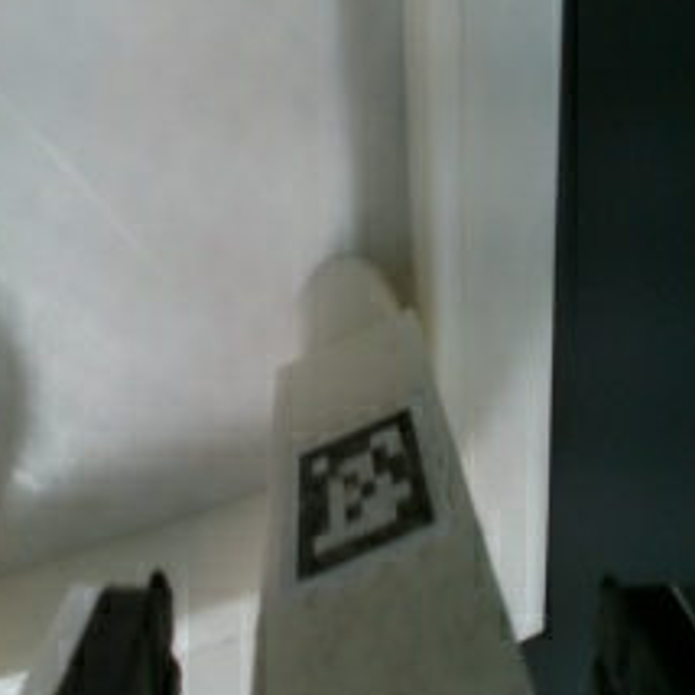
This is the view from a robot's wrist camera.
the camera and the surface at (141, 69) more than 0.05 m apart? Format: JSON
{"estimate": true}
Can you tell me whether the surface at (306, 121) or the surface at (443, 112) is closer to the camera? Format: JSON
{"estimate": "surface at (443, 112)"}
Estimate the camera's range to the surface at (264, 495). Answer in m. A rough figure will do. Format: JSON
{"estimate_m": 0.14}
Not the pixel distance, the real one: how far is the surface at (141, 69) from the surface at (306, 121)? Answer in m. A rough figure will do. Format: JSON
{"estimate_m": 0.04}
